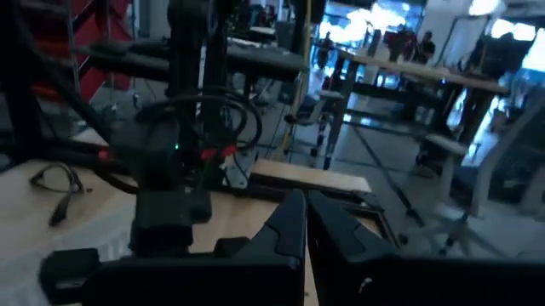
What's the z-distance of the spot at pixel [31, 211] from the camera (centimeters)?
About 42.2 centimeters

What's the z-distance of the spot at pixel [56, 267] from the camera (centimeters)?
About 23.1 centimeters

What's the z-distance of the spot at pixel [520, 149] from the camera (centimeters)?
About 132.2 centimeters

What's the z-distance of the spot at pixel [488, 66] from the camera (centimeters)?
About 243.1 centimeters

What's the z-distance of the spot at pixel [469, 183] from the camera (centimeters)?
About 146.9 centimeters

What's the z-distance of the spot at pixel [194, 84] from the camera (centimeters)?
About 36.5 centimeters

